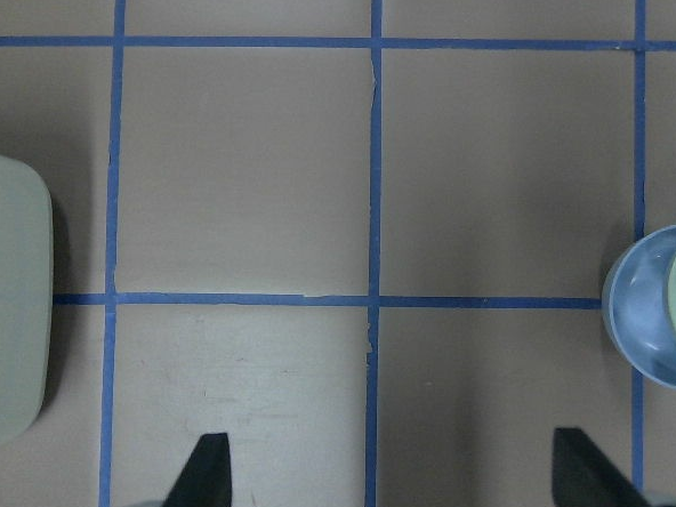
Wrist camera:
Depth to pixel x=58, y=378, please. 49.1 centimetres.
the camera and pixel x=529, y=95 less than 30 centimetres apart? No.
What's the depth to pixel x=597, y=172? 48.3 centimetres.
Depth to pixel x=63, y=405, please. 49.0 centimetres.
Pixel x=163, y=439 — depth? 48.6 centimetres.
